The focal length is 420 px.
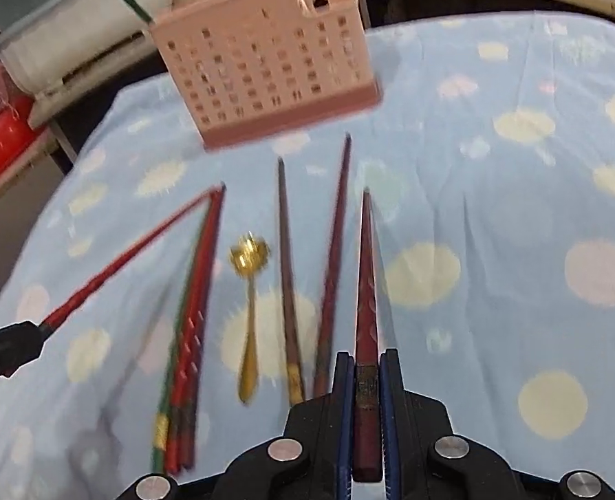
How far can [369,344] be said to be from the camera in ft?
0.427

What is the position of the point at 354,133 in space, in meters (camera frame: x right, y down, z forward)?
(0.039, -0.100, 0.358)

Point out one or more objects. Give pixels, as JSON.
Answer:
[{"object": "dark red chopstick", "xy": [364, 273]}]

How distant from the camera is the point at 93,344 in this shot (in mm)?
283

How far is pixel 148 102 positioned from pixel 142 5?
36.1 centimetres

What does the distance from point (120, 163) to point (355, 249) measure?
344 mm

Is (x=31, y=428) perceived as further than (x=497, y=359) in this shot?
Yes

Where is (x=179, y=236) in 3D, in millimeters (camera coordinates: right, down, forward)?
(-105, -11, 337)

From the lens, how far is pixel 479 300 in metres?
0.213

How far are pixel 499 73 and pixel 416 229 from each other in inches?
8.68

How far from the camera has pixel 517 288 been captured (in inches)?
8.26

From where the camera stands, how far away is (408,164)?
30.8 cm

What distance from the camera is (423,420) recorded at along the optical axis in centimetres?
8.1

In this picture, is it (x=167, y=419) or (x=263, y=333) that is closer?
(x=167, y=419)

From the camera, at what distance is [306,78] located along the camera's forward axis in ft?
1.193

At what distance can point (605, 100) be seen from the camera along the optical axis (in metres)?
0.290

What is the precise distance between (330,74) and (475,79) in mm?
140

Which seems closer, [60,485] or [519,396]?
[519,396]
